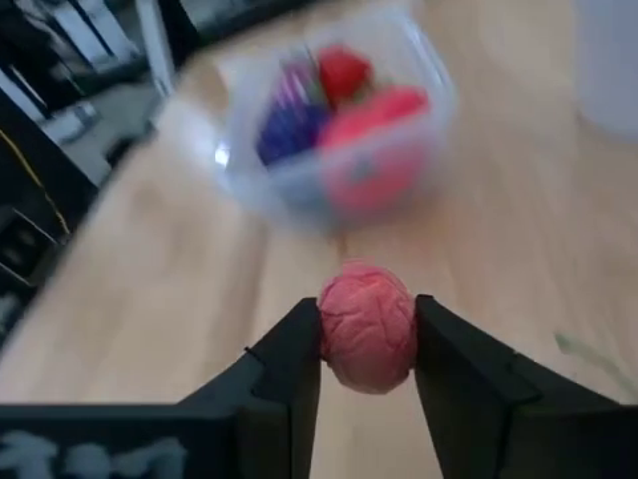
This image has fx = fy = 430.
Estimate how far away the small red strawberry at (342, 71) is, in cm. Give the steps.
True span ≈ 3.1 cm
Edge pixels: (321, 82), (365, 60)
Span in the image = √((365 − 321)² + (82 − 60)²) = 49 px
Distance from the camera = focal length × true span ÷ span in the image = 430 × 3.1 ÷ 49 = 27.2 cm
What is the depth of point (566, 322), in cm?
15.0
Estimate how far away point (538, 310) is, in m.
0.16
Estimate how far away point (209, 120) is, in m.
0.43
